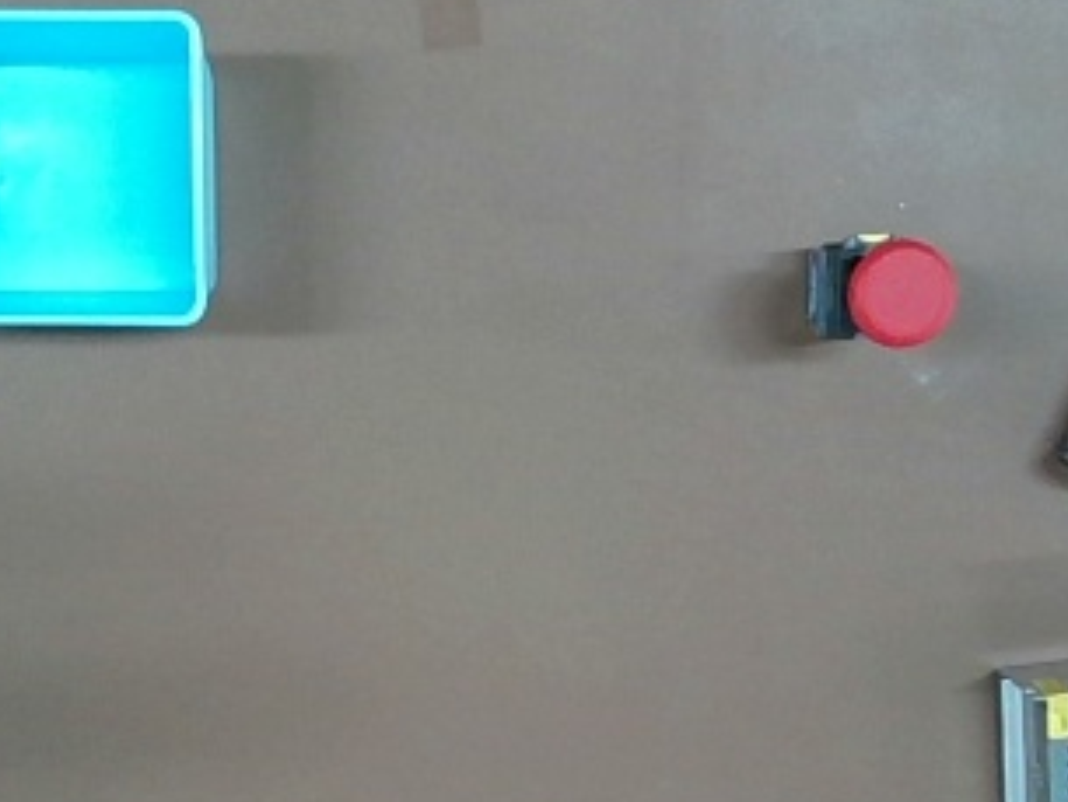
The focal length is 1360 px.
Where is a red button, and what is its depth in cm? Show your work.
Pixel: (901, 295)
Edges: (864, 332), (941, 255)
Size in pixels = √((941 − 864)² + (332 − 255)²) = 109 px
Physical size ≈ 3.9 cm
Distance = focal length × physical size ÷ size in pixels = 1360 × 3.9 ÷ 109 = 48.7 cm
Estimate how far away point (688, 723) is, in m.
0.585
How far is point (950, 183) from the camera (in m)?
0.552
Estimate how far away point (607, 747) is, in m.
0.586
